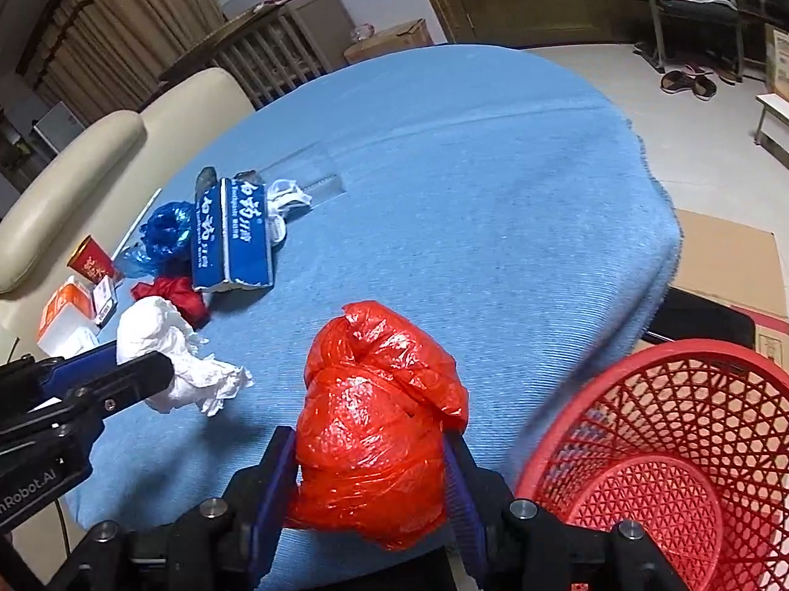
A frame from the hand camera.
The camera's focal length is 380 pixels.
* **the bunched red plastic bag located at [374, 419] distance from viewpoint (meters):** 0.11
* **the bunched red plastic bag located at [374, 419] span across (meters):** 0.04
